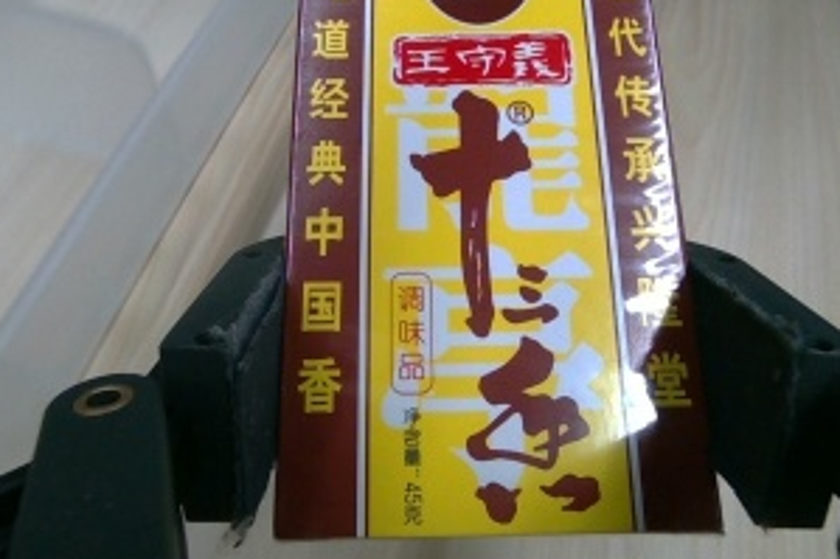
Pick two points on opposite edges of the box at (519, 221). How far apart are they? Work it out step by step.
Actual size: about 5.5 cm
Edge pixels: (290, 221), (678, 221)
Size in pixels = 678 - 290 = 388 px
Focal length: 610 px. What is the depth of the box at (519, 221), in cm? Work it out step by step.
Distance from the camera = focal length * actual size / size in pixels = 610 * 5.5 / 388 = 8.6 cm
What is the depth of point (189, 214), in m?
0.20
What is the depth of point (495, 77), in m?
0.09
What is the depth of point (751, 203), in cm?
22.0
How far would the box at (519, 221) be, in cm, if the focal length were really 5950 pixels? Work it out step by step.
Distance from the camera = focal length * actual size / size in pixels = 5950 * 5.5 / 388 = 84.3 cm
